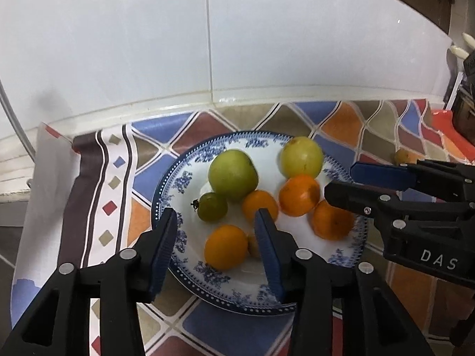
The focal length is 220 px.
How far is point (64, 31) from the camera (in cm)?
17.8
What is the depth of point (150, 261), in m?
0.076
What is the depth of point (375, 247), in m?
0.161
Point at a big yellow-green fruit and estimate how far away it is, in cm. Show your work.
Position in the image: (232, 174)
Edge pixels: (213, 190), (251, 160)
Span in pixels = √((251 - 213)² + (190 - 160)²) = 48 px
Real span ≈ 4.5 cm
Distance = focal length · real span / span in pixels = 220 · 4.5 / 48 = 20.6 cm
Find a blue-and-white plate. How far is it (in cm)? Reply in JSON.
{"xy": [240, 290], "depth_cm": 14.3}
